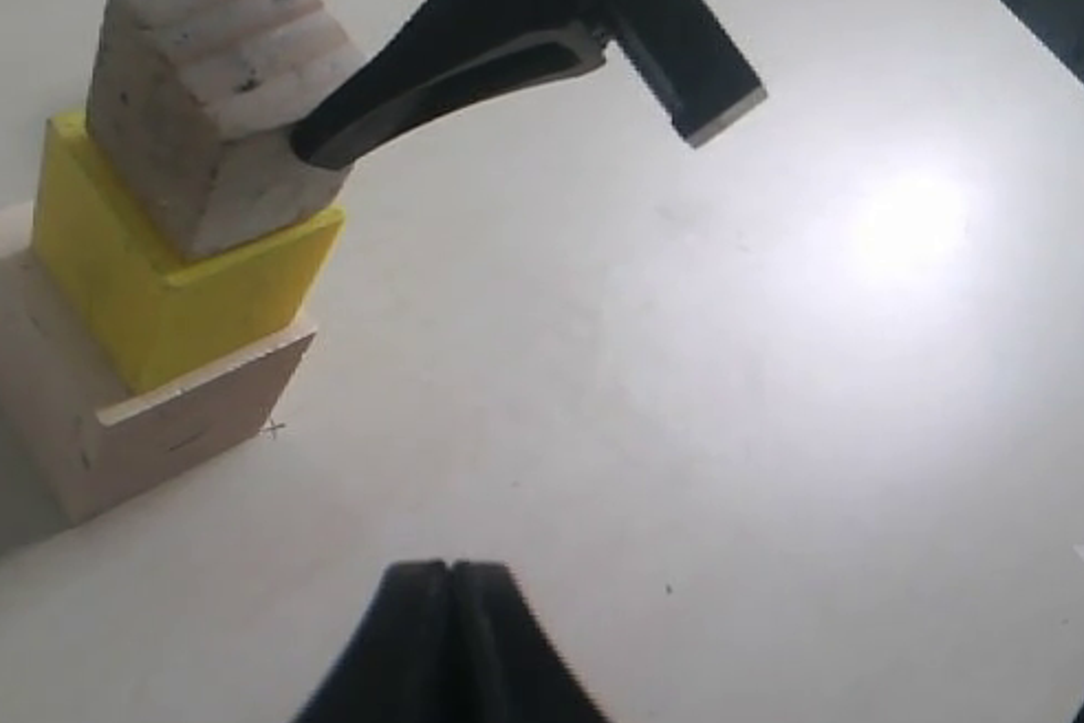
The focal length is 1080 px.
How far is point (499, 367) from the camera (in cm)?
47.5
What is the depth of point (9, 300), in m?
0.328
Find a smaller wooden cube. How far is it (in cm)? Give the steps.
Position in the image: (219, 56)
Opposite edges: (101, 147), (353, 47)
Apparent span = √((353 - 101)² + (147 - 47)²) = 271 px
Physical span ≈ 6.9 cm
Depth = focal length · physical span / apparent span = 1080 · 6.9 / 271 = 27.5 cm
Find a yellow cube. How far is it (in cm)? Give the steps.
Position in the image: (166, 316)
Opposite edges: (36, 224), (289, 321)
Apparent span = √((289 - 36)² + (321 - 224)²) = 271 px
Physical span ≈ 7.8 cm
Depth = focal length · physical span / apparent span = 1080 · 7.8 / 271 = 31.1 cm
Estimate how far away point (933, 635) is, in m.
0.494
